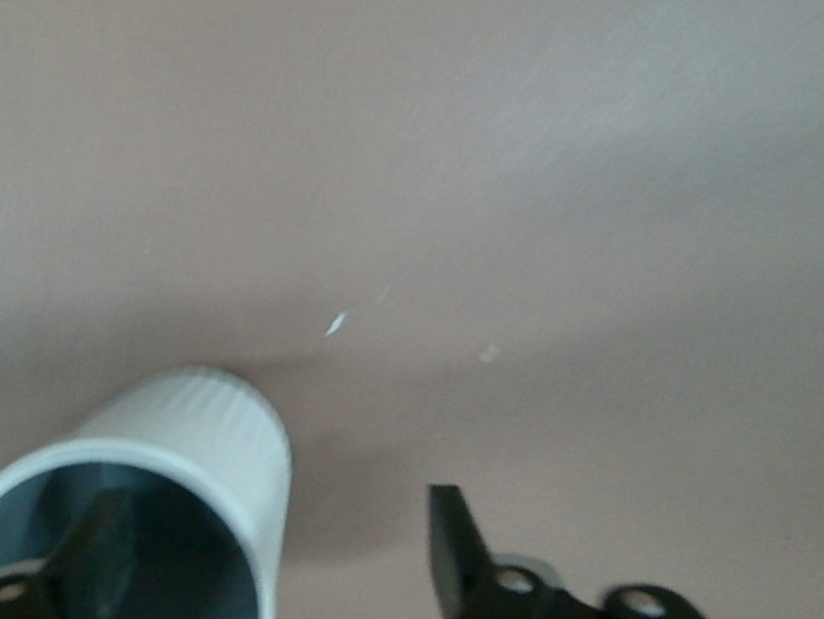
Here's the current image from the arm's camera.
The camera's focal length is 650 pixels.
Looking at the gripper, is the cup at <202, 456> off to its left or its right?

Confirmed: left.

